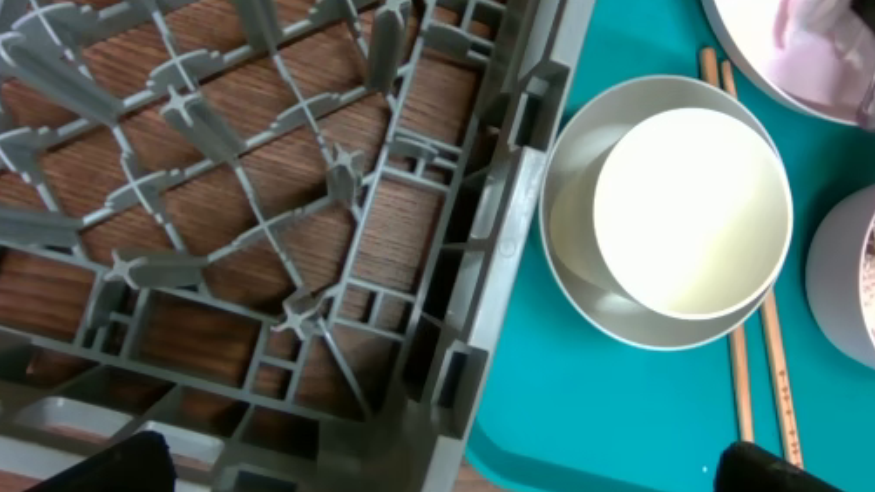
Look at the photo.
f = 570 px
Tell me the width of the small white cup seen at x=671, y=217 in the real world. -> 80 mm
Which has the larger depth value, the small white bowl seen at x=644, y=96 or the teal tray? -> The teal tray
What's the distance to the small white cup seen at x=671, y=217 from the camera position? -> 205 mm
